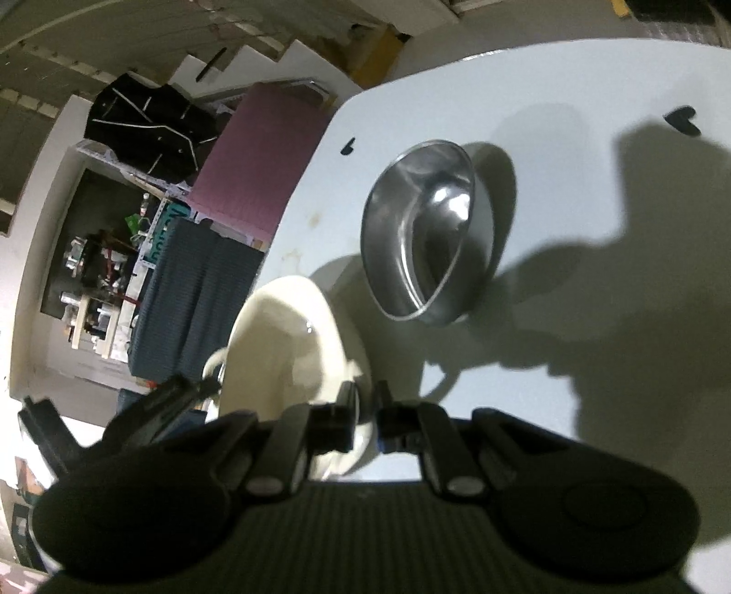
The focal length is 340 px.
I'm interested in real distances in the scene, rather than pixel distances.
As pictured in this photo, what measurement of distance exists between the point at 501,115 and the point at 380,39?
2333 millimetres

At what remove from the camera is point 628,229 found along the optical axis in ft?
0.42

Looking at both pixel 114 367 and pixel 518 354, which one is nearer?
pixel 518 354

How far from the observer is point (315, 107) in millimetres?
1573

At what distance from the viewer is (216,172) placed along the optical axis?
4.432ft

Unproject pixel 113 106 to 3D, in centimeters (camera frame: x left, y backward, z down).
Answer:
(120.1, -104.0, -97.3)

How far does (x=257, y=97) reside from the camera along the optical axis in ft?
4.48

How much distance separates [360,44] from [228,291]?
2.19 metres

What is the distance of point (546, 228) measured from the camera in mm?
164

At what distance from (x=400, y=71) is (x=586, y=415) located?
2293 mm

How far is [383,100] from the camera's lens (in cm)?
31.9

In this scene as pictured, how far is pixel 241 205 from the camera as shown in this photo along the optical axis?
1.44 meters

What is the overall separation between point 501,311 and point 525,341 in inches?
0.85

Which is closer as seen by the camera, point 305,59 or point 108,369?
point 305,59

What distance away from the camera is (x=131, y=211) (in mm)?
1573

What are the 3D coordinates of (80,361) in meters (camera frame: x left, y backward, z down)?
(1.917, -1.646, 0.323)

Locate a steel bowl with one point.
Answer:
(425, 229)

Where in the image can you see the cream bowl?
(283, 347)

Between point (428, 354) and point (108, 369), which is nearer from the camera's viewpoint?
point (428, 354)
